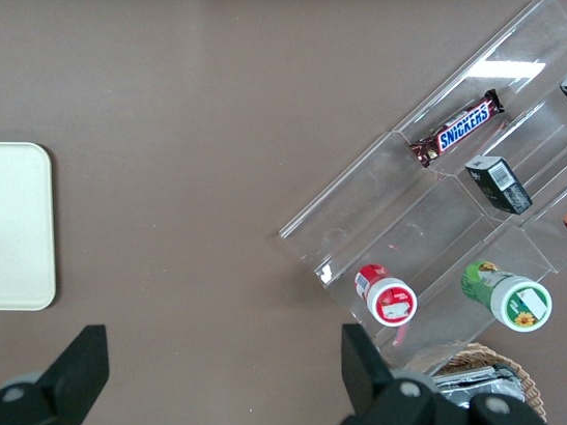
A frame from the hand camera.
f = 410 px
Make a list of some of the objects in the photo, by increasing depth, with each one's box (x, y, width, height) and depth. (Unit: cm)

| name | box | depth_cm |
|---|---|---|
| red-labelled white bottle | [355, 264, 63, 63] | 43.9 |
| small black box | [465, 155, 68, 60] | 47.0 |
| chocolate bar | [410, 89, 95, 78] | 55.4 |

